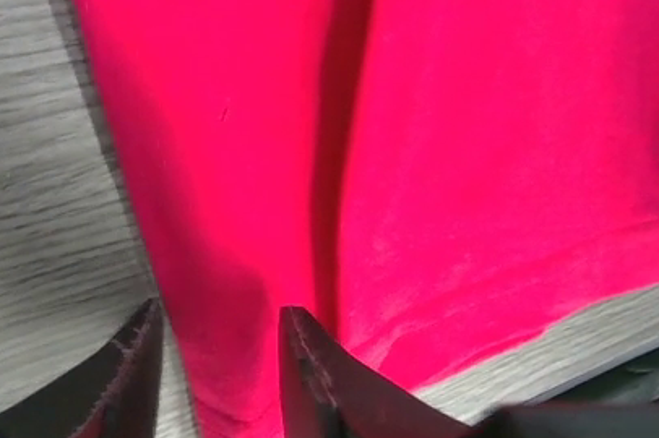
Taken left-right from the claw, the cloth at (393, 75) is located 1.6 inches right.
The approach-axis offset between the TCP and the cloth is 1.8 inches.
